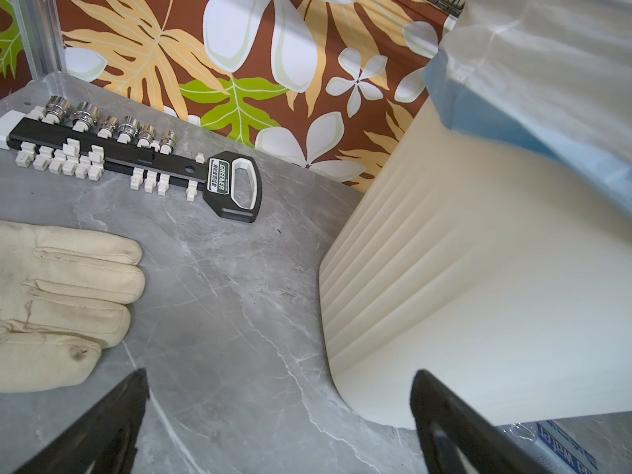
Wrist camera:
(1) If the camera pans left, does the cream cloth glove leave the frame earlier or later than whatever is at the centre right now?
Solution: Later
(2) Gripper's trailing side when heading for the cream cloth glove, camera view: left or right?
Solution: Right
